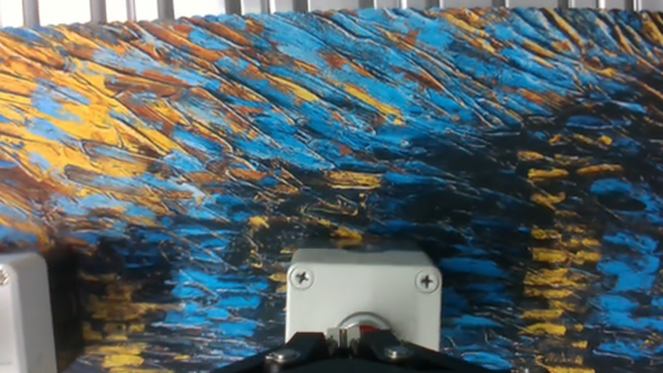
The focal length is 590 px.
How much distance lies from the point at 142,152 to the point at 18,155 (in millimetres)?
73

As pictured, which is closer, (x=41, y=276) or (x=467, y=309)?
(x=41, y=276)

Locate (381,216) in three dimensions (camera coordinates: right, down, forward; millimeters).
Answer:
(31, 18, 362)

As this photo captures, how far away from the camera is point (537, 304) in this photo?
0.36 metres

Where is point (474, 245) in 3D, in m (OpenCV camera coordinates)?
(0.088, 0.036, 0.362)

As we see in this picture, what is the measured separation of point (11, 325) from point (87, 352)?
0.257 ft

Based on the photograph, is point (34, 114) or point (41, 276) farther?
point (34, 114)

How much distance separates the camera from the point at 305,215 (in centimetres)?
36.3

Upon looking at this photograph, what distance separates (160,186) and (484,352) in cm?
22.3

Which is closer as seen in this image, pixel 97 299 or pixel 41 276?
pixel 41 276

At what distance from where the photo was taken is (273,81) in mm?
357

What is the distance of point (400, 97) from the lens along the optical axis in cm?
35.7

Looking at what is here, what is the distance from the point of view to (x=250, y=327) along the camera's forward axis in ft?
1.20

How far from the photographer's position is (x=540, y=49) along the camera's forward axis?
35.3cm

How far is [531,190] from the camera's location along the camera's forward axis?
0.36 meters

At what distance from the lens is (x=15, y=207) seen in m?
0.36

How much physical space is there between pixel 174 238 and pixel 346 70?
0.15 m

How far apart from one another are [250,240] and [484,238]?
143mm

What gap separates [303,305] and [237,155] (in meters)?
0.12

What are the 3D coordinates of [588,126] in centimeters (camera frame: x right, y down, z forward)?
(15.7, -3.7, 35.6)

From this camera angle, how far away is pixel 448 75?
1.165ft
